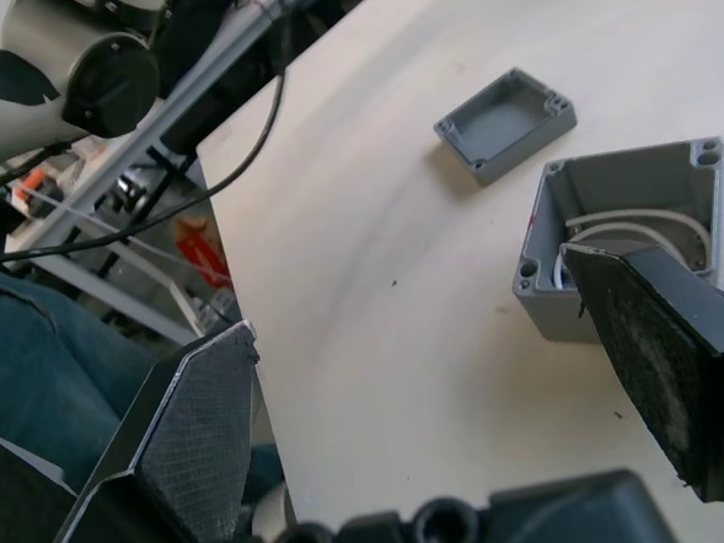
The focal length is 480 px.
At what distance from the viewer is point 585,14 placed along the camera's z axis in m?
0.35

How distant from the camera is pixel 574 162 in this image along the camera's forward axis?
212mm

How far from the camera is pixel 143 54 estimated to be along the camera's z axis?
0.990ft

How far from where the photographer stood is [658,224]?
7.88 inches

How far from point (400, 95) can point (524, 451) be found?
0.33 m

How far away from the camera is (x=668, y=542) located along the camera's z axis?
0.154 ft

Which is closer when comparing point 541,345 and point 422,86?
point 541,345

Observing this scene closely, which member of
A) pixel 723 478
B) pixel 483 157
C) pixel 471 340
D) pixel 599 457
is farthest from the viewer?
pixel 483 157

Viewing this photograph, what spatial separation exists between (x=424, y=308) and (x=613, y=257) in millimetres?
175

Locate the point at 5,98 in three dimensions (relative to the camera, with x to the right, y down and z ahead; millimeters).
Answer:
(-203, -98, 275)

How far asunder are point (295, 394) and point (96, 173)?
97.2cm

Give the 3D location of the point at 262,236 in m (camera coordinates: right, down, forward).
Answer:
(-0.080, -0.028, 0.391)

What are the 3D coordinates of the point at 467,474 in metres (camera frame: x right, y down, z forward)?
(0.041, 0.078, 0.183)

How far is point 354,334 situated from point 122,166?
38.59 inches

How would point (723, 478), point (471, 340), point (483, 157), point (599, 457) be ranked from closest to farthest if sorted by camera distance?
point (723, 478) < point (599, 457) < point (471, 340) < point (483, 157)

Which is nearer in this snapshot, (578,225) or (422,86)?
(578,225)

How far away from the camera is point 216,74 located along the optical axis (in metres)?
1.24

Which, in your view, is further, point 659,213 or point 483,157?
point 483,157

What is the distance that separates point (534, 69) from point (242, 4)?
121.1 cm

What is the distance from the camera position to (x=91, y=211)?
1.05 metres

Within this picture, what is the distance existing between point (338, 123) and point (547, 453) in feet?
1.16

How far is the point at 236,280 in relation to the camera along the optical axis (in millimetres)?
373

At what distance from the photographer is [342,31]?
599mm
